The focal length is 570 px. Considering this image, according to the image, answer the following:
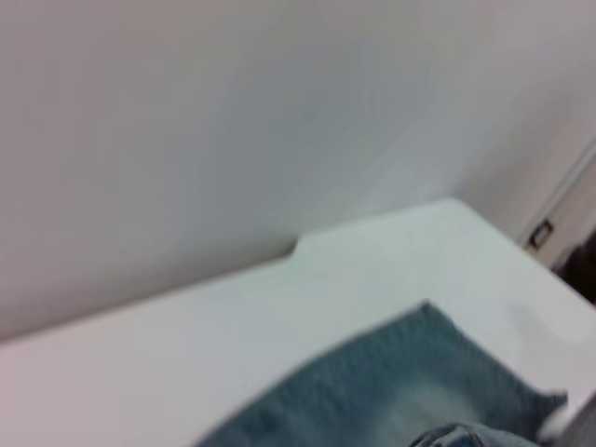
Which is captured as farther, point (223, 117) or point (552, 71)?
point (552, 71)

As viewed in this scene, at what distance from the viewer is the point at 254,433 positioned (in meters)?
0.40

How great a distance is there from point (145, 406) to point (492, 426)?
30.3cm

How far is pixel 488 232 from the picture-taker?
0.83m

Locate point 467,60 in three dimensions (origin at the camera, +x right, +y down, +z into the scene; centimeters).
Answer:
(19.4, -18.4, 63.1)

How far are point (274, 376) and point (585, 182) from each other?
3.383 ft

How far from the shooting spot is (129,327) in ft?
1.46

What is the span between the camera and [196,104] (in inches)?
16.34

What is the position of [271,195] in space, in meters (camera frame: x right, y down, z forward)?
(-0.020, -0.031, 0.556)

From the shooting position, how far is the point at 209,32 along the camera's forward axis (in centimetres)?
37.9

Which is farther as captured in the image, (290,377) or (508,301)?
(508,301)

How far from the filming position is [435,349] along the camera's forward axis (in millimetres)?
557

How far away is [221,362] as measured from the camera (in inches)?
17.69

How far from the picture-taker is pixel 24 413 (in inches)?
14.12

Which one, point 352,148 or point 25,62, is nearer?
point 25,62

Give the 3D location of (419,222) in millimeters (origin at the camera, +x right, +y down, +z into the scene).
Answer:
(173, -6, 769)

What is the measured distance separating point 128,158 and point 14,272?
0.383 ft

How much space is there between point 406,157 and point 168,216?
0.33 meters

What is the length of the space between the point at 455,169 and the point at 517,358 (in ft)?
0.99

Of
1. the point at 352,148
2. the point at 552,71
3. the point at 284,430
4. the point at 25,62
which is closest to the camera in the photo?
the point at 25,62

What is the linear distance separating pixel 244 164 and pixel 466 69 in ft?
0.99

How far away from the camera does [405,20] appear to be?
1.679 feet

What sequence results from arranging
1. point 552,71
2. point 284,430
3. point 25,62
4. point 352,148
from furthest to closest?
point 552,71
point 352,148
point 284,430
point 25,62
